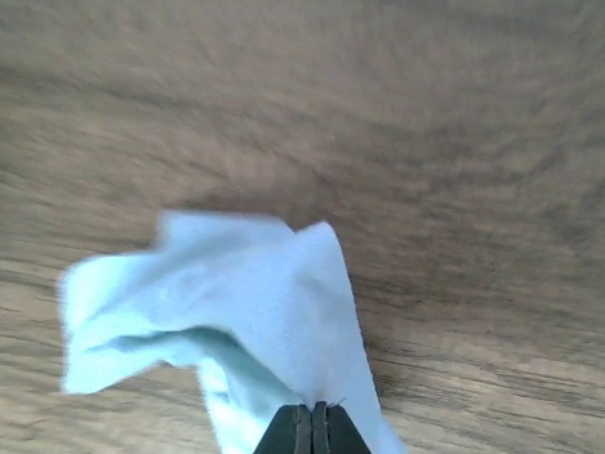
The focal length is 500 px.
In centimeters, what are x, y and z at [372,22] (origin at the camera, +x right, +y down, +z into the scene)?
(2.2, -6.4, 16.2)

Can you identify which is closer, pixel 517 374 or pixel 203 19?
pixel 517 374

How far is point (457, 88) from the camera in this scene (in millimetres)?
156

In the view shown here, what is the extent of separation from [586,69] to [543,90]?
0.044 ft

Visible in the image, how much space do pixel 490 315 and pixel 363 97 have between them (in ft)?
0.254

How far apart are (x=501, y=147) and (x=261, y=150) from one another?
0.074m

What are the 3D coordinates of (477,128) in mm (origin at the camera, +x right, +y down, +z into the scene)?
(53, -30, 154)

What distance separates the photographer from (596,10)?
0.495ft

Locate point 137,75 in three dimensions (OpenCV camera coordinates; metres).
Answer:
(-0.056, -0.052, 0.174)

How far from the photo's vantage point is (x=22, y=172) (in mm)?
178

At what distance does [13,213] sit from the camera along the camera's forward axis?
17.7 cm

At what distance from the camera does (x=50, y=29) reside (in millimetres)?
181

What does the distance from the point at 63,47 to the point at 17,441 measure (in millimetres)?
139

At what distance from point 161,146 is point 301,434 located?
0.119 metres

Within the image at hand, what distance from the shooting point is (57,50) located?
0.180 m

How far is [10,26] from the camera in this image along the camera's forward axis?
0.602 ft

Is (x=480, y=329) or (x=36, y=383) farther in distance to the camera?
(x=36, y=383)

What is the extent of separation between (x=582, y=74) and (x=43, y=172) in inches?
6.99

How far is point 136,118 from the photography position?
0.172 m

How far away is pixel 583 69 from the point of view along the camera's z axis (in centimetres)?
15.0
